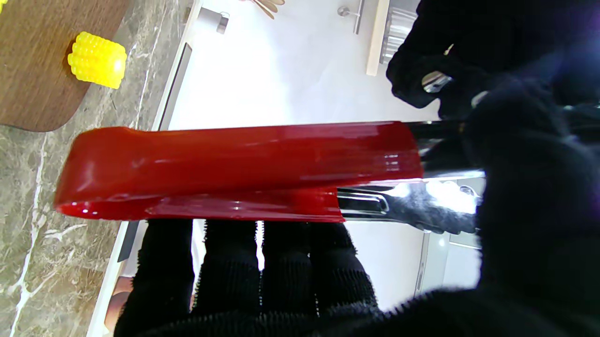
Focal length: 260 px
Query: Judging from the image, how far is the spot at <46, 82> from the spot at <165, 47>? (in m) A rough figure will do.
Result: 0.28 meters
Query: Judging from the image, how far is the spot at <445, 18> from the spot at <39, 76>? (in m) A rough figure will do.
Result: 0.31 meters
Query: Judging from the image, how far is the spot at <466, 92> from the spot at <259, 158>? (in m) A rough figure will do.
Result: 0.12 meters
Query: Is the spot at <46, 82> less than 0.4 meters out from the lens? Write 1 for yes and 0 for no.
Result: 1
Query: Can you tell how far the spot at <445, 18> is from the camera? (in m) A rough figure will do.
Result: 0.13 meters
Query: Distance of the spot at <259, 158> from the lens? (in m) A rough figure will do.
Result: 0.08 meters
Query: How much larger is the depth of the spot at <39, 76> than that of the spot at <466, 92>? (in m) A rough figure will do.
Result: 0.09 meters
